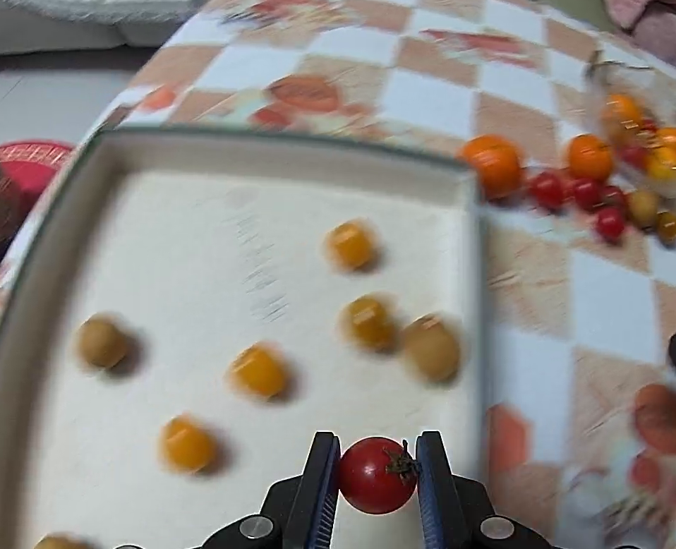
deeper object, the spot at (221,372) vs the spot at (157,230):
the spot at (157,230)
deeper object, the spot at (435,236) vs the spot at (416,401):
the spot at (435,236)
3D dist the spot at (242,245) to the spot at (157,230):
4.9cm
